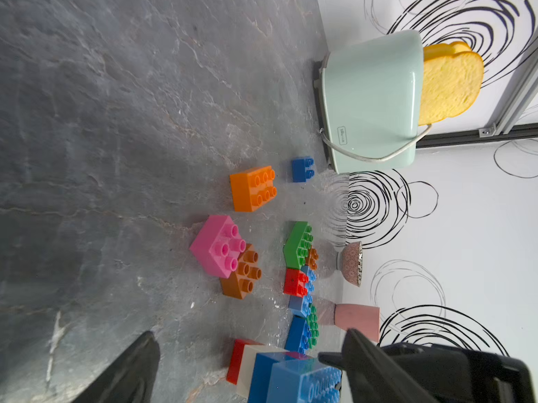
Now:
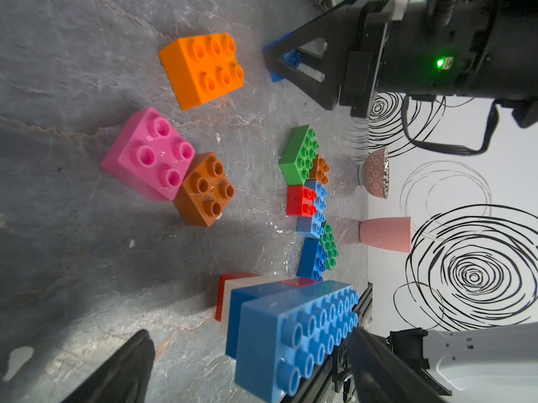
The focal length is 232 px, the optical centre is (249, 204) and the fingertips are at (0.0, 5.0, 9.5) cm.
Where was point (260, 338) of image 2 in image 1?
[284, 395]
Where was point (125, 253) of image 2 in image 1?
[188, 312]
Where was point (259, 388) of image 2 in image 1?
out of view
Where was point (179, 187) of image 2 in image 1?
[233, 270]
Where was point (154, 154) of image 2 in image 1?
[228, 248]
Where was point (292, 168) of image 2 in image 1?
[293, 255]
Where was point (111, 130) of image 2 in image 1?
[198, 224]
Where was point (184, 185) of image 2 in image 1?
[236, 268]
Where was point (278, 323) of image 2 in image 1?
[300, 382]
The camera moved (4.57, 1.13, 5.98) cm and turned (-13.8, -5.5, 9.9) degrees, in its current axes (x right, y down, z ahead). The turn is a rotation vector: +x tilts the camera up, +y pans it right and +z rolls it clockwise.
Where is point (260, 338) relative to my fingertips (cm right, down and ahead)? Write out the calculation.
In image 1: (284, 395)
Lens distortion: small
Without the rotation = (284, 395) rotated by (13.8, 5.5, -9.9) degrees = (325, 310)
Parallax in x = 325 − 260 = 65 px
Pixels from centre = 325 − 249 = 76 px
Depth = (focal length × move right − pixels from centre × move ahead) / parallax = (232 × 4.57 − 76 × 5.98) / 65 = (1060.24 − 454.48) / 65 = 605.76 / 65 = 9.3 cm
Right of the camera ≈ 0.5 cm
Down from the camera ≈ 5.1 cm
Offset = (right, down, depth) − fingertips = (0.5, 5.1, 9.3) − (0.0, 5.0, 9.5) = (0.5, 0.1, -0.2) cm
Is that point where the fingertips would close? yes
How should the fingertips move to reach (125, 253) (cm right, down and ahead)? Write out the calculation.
In image 1: (188, 312)
Lens distortion: small
Without the rotation = (188, 312) rotated by (13.8, 5.5, -9.9) degrees = (228, 255)
Parallax in x = 228 − 125 = 103 px
Pixels from centre = 228 − 249 = -21 px
Depth = (focal length × move right − pixels from centre × move ahead) / parallax = (232 × 4.57 − (-21) × 5.98) / 103 = (1060.24 − (-125.58)) / 103 = 1185.82 / 103 = 11.5 cm
Right of the camera = (x − centre x) × depth / focal length = (125 − 249) × 11.5 / 232 = -6.1 cm
Down from the camera = (y − centre y) × depth / focal length = (253 − 204) × 11.5 / 232 = 2.4 cm
Offset = (right, down, depth) − fingertips = (-6.1, 2.4, 11.5) − (0.0, 5.0, 9.5) = (-6.1, -2.6, 2.0) cm
Is that point where the fingertips would close? no
